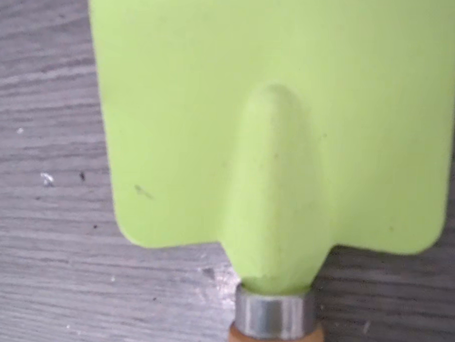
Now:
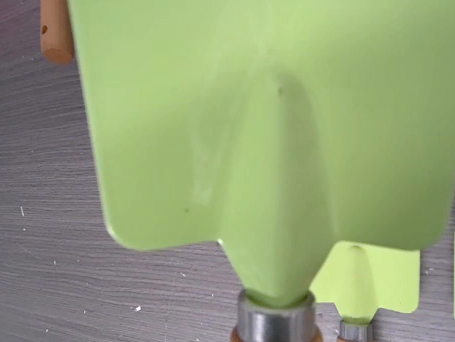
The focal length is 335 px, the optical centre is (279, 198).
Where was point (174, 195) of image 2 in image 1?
moved
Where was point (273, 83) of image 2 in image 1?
moved
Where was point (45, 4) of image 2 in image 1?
out of view
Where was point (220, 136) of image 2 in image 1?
moved
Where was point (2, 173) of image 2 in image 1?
out of view
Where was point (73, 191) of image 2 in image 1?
out of view
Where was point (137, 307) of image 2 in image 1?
out of view
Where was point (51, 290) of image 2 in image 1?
out of view
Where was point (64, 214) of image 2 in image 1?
out of view
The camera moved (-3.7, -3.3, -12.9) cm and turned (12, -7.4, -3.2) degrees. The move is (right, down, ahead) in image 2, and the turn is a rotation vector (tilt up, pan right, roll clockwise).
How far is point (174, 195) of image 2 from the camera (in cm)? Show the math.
Match in image 1: it moved, so can't triangulate
Depth ~ 6.9 cm
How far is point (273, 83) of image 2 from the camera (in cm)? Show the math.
Match in image 1: it moved, so can't triangulate
Depth ~ 6.1 cm
